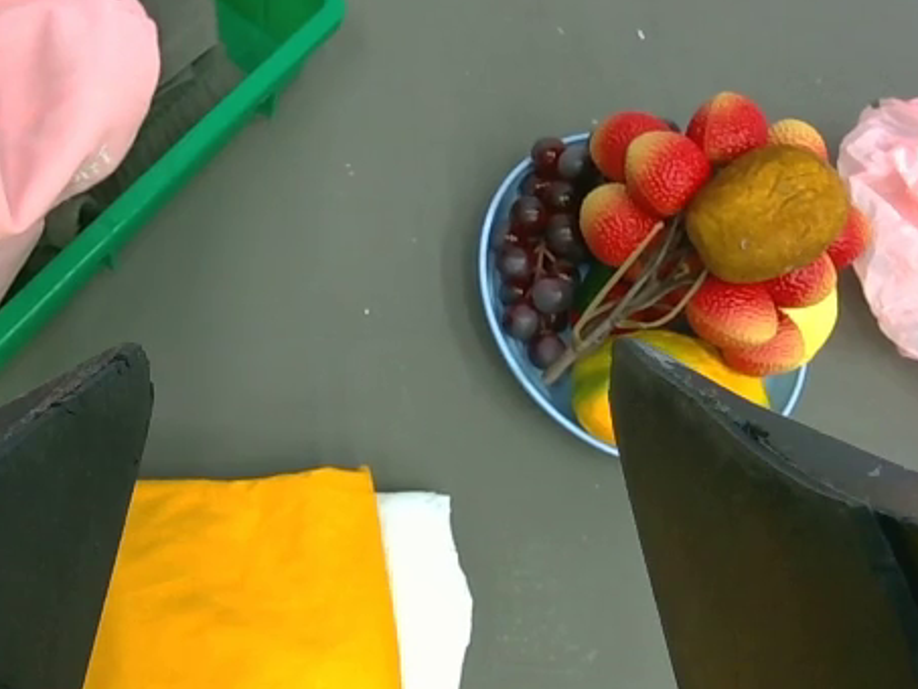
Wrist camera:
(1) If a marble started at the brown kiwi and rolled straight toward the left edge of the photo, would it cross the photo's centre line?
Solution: yes
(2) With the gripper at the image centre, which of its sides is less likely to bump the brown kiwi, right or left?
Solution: left
